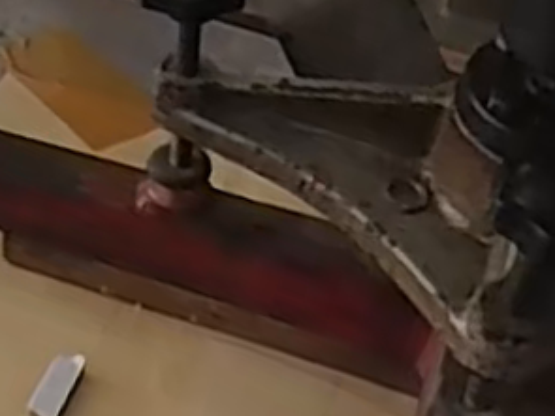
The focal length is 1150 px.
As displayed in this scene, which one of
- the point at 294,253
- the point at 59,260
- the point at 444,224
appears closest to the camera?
the point at 444,224

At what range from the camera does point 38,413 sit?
425 millimetres

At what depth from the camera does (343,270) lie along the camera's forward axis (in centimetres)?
41.7

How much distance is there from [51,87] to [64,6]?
71mm

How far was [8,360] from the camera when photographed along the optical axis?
1.439ft

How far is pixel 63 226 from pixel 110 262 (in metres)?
0.023

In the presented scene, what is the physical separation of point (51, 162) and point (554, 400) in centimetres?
20.2

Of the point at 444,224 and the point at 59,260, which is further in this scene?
the point at 59,260

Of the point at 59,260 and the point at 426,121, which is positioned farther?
the point at 59,260

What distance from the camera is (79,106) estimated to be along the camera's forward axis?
56.8 cm

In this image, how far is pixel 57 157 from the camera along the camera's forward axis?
43.0cm

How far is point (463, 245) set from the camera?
359mm

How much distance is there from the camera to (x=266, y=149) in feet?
1.241

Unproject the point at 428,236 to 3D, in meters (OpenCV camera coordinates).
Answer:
(0.046, 0.008, 0.357)

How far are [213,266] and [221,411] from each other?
2.22 inches

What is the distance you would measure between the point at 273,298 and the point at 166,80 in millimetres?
95

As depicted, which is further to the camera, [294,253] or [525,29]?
[294,253]

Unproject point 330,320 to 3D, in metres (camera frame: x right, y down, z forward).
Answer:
(0.019, 0.041, 0.426)

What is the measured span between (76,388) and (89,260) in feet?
0.175

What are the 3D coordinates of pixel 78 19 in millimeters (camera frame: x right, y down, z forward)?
(-109, -103, 618)

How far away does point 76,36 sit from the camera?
60.7 centimetres

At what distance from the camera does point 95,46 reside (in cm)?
60.6

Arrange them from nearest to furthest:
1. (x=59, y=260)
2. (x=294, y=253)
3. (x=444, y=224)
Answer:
(x=444, y=224) < (x=294, y=253) < (x=59, y=260)
